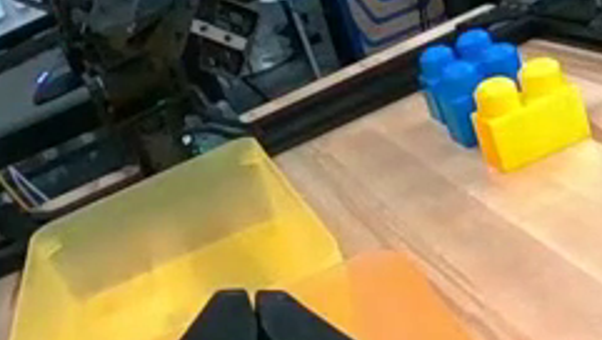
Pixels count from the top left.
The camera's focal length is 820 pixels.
Which way should a virtual pan shift the view, left or right, so that the tiny blue block at (458, 81) drifts toward the edge?
A: left
B: right
Answer: A: left
Left or right: which direction should I push the tiny blue block at (458, 81) to widen its gap from the photo's centre line?
A: left
B: right
Answer: B: right
If the two vertical halves of the frame changed places, would the yellow block at (530, 123) be found to the left of the centre line?
A: no
B: yes
Answer: B: yes
